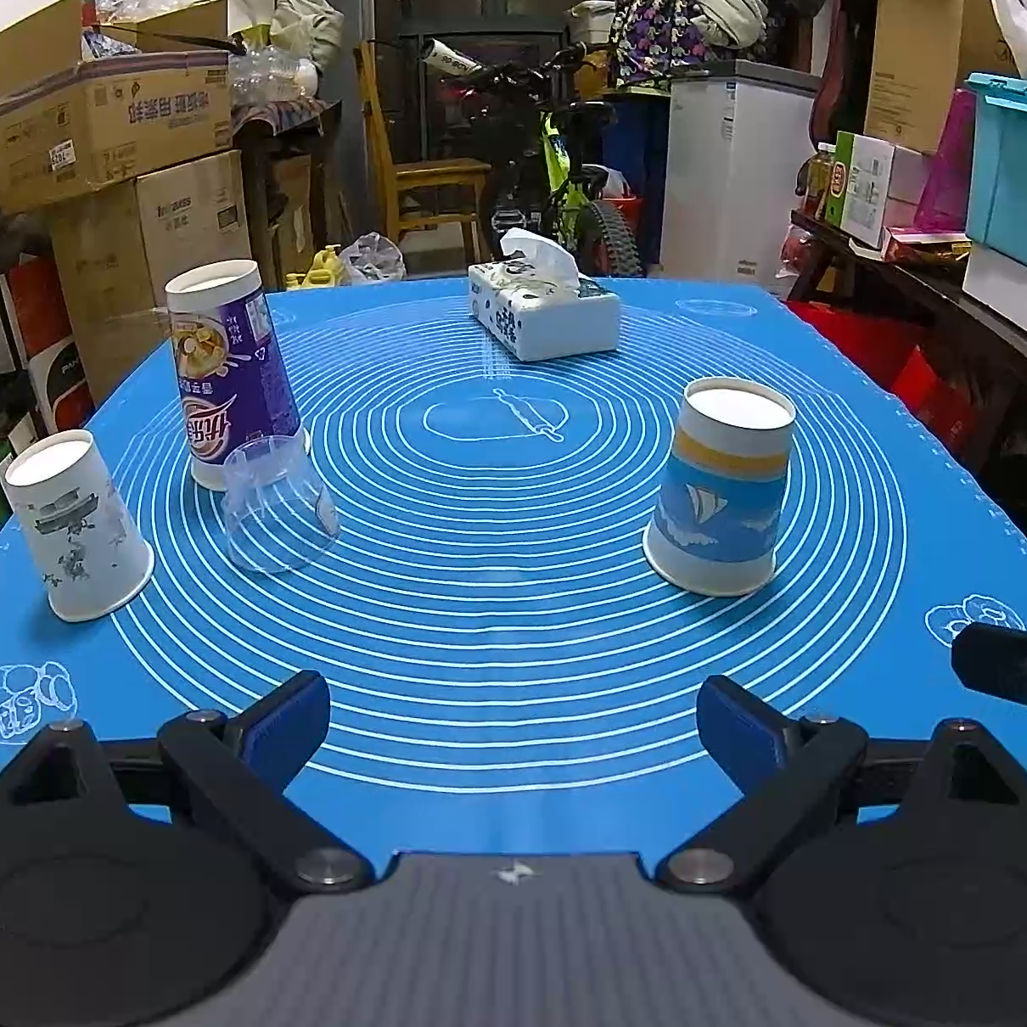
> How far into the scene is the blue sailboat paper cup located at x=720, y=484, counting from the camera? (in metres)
Looks like 0.26 m.
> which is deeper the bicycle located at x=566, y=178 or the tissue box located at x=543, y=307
The bicycle is deeper.
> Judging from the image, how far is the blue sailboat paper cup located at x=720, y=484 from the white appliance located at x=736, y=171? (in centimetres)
They're about 146 cm apart.
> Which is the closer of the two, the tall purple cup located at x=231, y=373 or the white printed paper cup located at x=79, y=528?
Looks like the white printed paper cup.
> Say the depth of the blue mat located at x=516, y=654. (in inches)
Roughly 10 in.
